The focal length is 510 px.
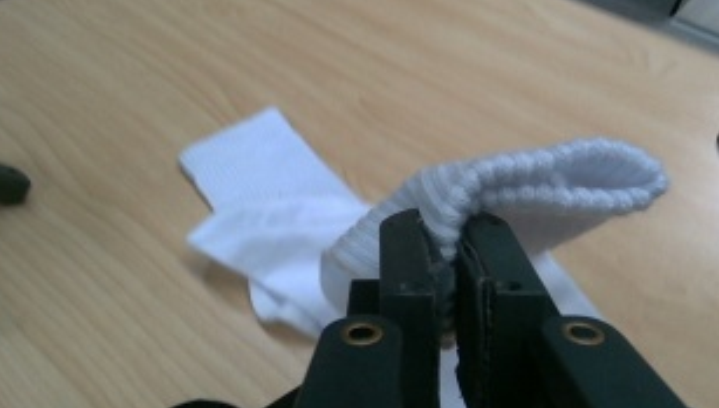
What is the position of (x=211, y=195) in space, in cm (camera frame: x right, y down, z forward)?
(-8.5, -0.4, 30.3)

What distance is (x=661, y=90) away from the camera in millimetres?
350

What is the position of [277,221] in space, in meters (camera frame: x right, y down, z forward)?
(-0.044, 0.010, 0.279)

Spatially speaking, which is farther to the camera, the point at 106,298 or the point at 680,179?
the point at 680,179

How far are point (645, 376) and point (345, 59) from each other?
35.4 centimetres

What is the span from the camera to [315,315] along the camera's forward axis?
0.25 m

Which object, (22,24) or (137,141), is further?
(22,24)

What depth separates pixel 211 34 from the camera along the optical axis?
411 mm

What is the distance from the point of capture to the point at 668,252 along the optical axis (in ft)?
0.88

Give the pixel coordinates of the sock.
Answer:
(537,184)

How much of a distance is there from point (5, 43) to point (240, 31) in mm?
179

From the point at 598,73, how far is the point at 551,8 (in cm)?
8.7

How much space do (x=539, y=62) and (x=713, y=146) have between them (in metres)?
0.13

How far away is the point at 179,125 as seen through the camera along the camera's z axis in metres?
0.35

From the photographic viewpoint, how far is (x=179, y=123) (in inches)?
13.76

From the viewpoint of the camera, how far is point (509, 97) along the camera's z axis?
0.35m

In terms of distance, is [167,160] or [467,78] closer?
[167,160]

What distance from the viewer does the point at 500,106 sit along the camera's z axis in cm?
34.6
